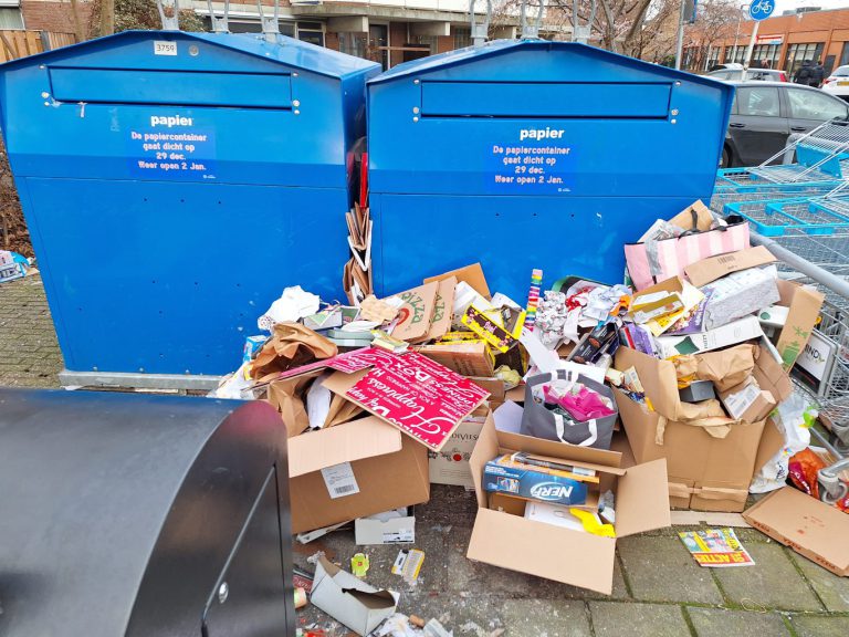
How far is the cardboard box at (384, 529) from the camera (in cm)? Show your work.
Endpoints: (354, 528), (415, 525)
True span ≈ 25.8 cm
Span in the image = √((415 − 354)² + (528 − 525)²) = 61 px
Focal length ≈ 600 px
Depth = focal length × true span / span in the image = 600 × 25.8 / 61 = 253.8 cm
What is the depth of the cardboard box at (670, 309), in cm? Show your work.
Endpoints: (634, 323), (693, 285)
True span ≈ 33.3 cm
Span in the image = √((693 − 634)² + (323 − 285)²) = 70 px
Depth = focal length × true span / span in the image = 600 × 33.3 / 70 = 285.4 cm
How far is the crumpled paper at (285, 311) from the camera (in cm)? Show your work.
Endpoints: (257, 325), (319, 297)
True span ≈ 36.1 cm
Span in the image = √((319 − 257)² + (325 − 297)²) = 68 px
Depth = focal length × true span / span in the image = 600 × 36.1 / 68 = 318.5 cm
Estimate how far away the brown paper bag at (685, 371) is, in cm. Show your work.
Endpoints: (685, 354), (685, 387)
True span ≈ 14.1 cm
Span in the image = 387 − 354 = 33 px
Depth = focal length × true span / span in the image = 600 × 14.1 / 33 = 256.4 cm
